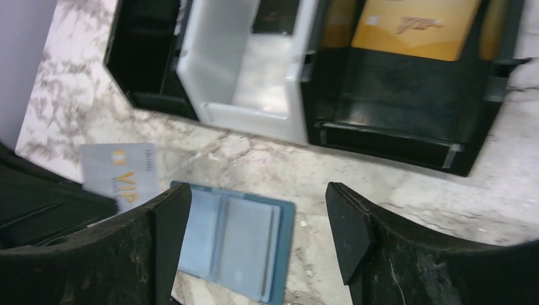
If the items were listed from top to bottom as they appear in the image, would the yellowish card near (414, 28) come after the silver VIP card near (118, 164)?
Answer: no
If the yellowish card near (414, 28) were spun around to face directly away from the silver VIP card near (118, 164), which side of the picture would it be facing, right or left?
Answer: right
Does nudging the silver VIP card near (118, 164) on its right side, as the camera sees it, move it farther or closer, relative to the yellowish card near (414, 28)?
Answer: farther
